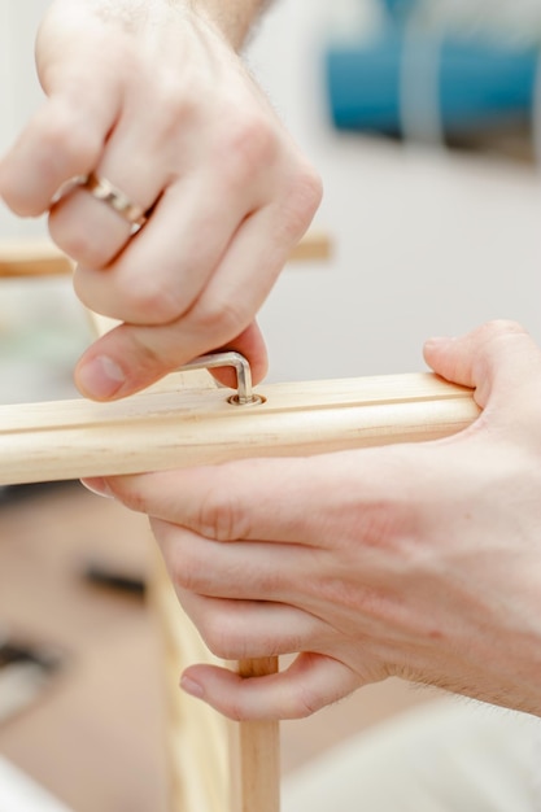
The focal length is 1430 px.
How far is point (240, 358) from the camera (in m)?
0.43
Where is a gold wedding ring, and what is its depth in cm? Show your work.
Pixel: (113, 199)
Endpoints: (82, 178), (145, 221)
Apparent span = sqrt((145 - 82)^2 + (221 - 178)^2) = 76 px
Actual span ≈ 2.0 cm
Depth = focal length * actual span / apparent span = 1430 * 2.0 / 76 = 37.6 cm
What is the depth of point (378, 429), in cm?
41.7
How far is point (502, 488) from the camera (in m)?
0.42
